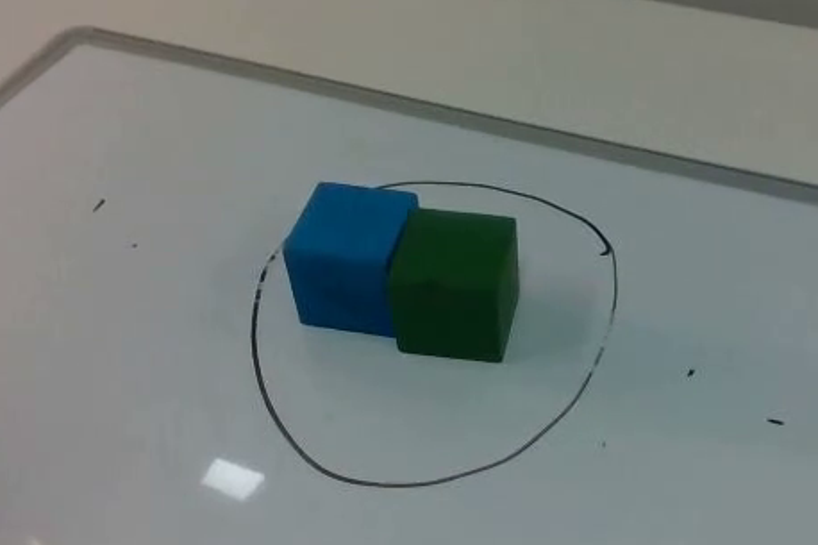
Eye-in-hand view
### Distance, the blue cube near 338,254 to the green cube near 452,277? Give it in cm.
5.4 centimetres

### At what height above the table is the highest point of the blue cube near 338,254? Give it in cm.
5.5 centimetres

